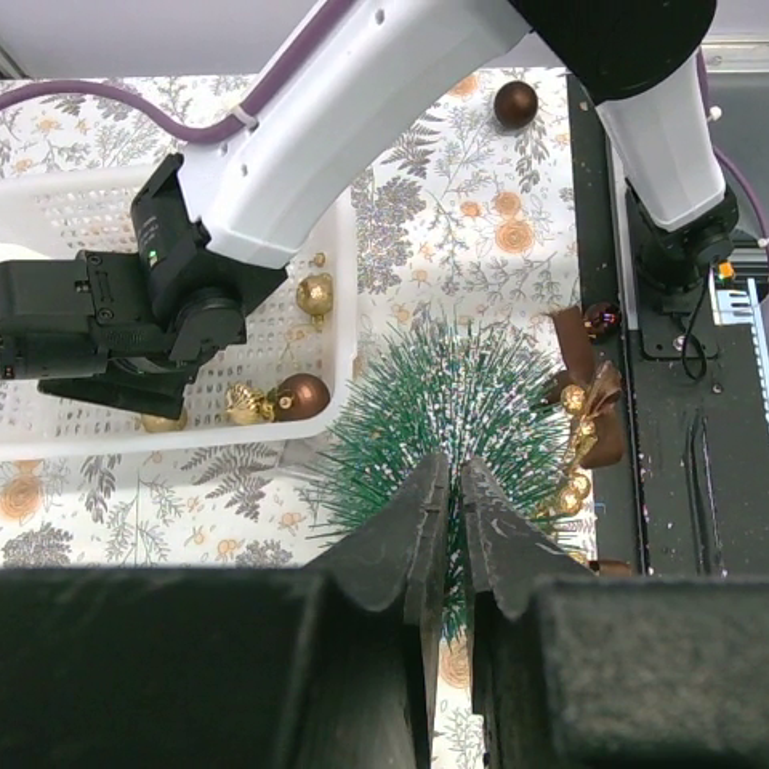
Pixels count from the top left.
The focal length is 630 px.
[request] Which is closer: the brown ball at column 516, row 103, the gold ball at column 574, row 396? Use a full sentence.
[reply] Of the brown ball at column 516, row 103 and the gold ball at column 574, row 396, the shallower in depth is the gold ball.
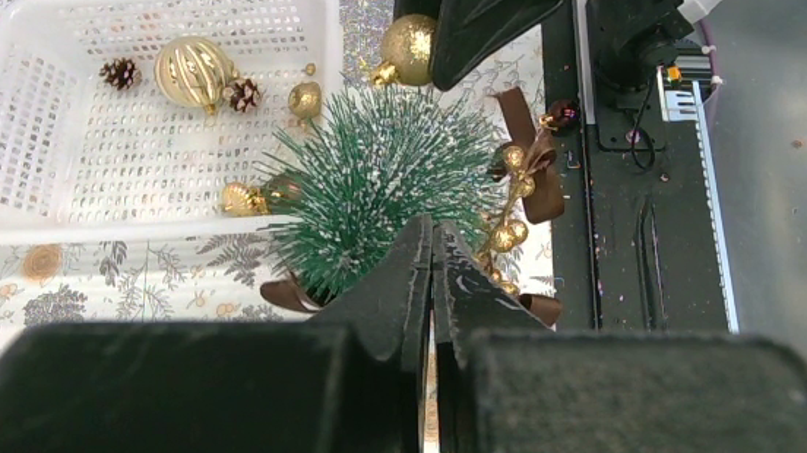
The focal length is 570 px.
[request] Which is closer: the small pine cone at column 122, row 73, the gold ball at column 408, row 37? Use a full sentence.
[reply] Of the small pine cone at column 122, row 73 and the gold ball at column 408, row 37, the shallower in depth is the gold ball.
